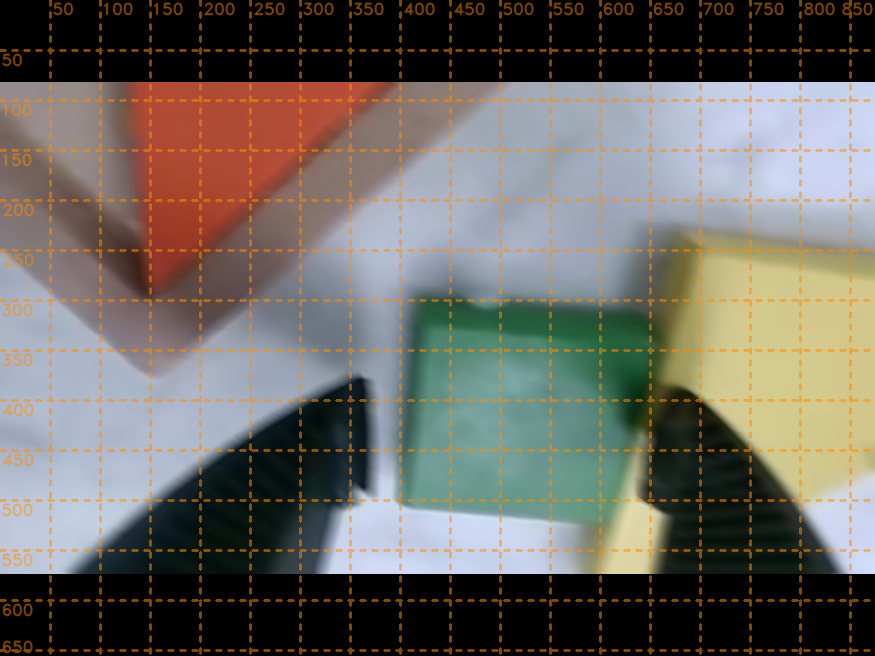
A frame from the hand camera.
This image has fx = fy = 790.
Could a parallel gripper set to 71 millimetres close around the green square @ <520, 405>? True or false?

true

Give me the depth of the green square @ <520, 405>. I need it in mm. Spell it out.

one hundred twenty-two millimetres

